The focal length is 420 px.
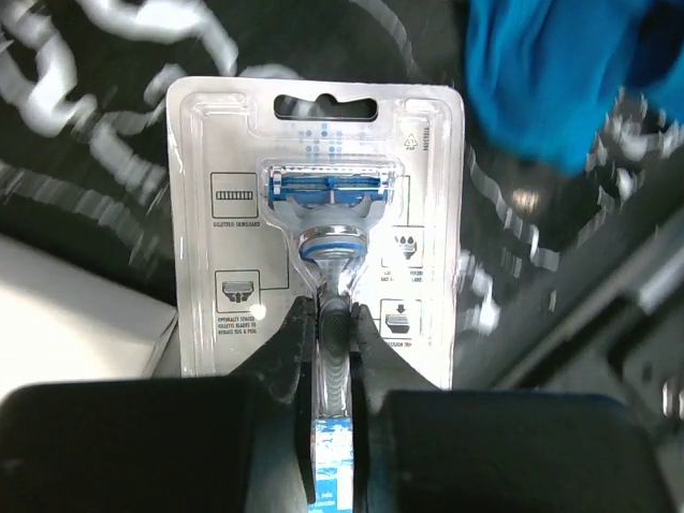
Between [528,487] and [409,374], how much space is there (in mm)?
56

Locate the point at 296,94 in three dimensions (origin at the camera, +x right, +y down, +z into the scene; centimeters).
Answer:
(-1.6, -5.8, 15.1)

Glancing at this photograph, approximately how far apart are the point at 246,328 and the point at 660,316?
192 mm

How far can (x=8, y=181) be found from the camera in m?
0.14

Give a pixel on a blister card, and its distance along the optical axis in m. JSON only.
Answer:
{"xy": [321, 214], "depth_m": 0.141}

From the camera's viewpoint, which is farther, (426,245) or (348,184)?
(426,245)

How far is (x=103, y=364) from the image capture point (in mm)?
126

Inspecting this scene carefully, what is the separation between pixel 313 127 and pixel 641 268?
16.7 centimetres

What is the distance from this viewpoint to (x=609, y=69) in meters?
0.14

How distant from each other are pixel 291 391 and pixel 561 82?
0.14 meters

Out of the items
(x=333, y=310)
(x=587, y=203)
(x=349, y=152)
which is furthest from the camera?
(x=587, y=203)

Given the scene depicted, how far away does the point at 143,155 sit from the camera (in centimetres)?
14.7

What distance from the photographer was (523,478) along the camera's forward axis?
0.03 metres

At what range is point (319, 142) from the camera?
0.15 meters

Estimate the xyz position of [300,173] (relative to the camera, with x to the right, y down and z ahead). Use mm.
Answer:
(-14, -28, 140)

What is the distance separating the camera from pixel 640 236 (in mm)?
192

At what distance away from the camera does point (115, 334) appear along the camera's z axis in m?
0.13

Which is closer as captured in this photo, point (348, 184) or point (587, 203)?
point (348, 184)
